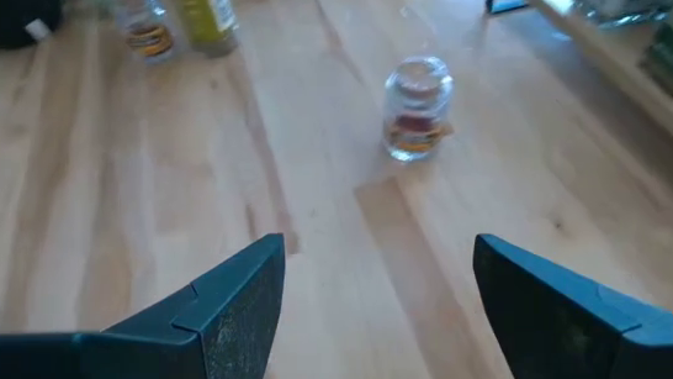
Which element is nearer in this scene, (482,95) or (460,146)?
(460,146)

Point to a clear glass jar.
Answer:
(418, 106)

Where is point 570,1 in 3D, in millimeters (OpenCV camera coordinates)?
(180, -144, 300)

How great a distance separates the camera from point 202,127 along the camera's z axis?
31.1 cm

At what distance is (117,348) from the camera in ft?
0.136

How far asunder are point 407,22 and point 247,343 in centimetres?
35.9

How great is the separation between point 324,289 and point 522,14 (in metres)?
0.321

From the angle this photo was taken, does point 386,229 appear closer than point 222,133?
Yes

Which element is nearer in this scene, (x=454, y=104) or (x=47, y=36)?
(x=454, y=104)

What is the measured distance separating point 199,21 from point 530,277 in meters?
0.334

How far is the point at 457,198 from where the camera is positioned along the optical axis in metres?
0.260

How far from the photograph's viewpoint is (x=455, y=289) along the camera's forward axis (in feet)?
0.741

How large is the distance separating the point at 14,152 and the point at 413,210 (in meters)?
0.304

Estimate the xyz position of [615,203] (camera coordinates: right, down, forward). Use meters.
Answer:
(0.178, 0.009, 0.251)

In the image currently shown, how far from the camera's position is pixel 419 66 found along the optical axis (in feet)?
0.805

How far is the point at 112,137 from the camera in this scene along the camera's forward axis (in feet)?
1.022

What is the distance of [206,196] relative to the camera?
273mm

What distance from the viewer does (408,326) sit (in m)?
0.216
